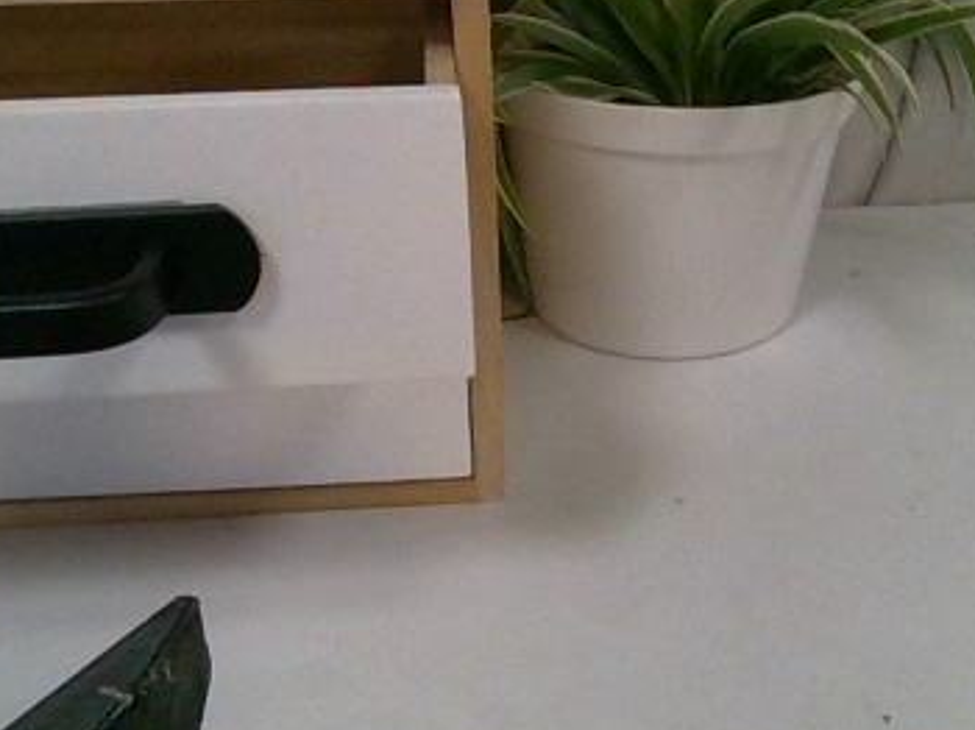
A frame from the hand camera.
Input: By how much, and which way, is the potted plant at 675,213 off to the side of the gripper in cm? Use a full sentence.
Output: To line the gripper up with the potted plant at 675,213, it needs to move 4.6 centimeters right.
Input: Along the gripper's pointing direction, how far is the fingertip plane from the potted plant at 675,213 in cm? Use a full sentence.
Output: In the gripper's forward direction, the gap from the tips to the potted plant at 675,213 measures 38.8 centimeters.
